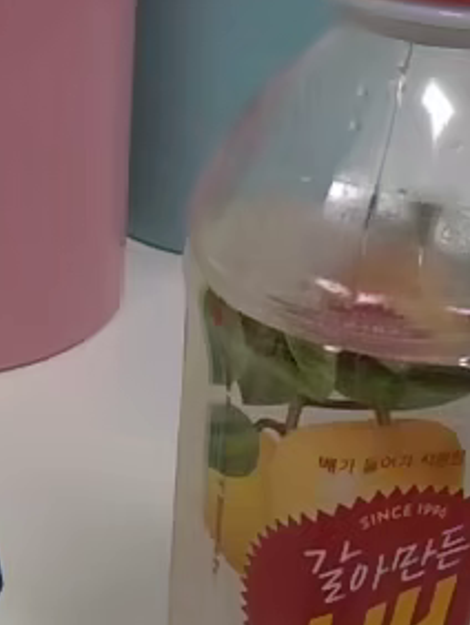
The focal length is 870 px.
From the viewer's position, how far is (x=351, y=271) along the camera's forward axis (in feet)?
0.396

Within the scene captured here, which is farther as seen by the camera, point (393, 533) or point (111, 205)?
point (111, 205)

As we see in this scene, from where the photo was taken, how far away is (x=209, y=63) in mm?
404

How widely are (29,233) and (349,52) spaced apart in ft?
0.773

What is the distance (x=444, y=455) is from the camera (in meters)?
0.130

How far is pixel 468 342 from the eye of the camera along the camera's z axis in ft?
0.396

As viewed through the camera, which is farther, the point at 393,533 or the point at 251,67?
the point at 251,67

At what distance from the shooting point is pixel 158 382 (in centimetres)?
36.1

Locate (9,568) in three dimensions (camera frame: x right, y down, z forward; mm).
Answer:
(-67, 77, 271)

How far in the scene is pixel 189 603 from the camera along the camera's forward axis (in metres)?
0.167

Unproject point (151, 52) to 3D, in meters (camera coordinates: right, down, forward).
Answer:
(-0.038, -0.121, 0.409)

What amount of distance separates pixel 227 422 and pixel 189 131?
30.4cm

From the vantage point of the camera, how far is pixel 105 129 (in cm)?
34.9

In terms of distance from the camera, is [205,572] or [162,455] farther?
[162,455]

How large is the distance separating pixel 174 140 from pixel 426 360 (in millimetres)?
326

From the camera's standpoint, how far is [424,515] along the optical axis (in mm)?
136

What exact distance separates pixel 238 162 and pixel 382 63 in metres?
0.027

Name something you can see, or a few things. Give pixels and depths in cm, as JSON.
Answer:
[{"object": "bottle", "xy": [371, 400], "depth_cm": 12.4}]
